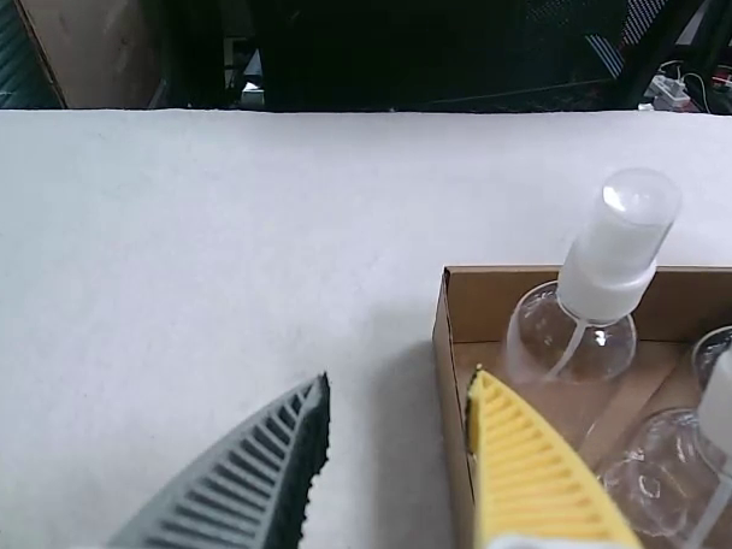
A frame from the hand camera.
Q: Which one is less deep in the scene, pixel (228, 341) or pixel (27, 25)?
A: pixel (228, 341)
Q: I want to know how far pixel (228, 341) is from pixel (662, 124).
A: 38.4 centimeters
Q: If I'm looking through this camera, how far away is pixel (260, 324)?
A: 29.7 centimeters
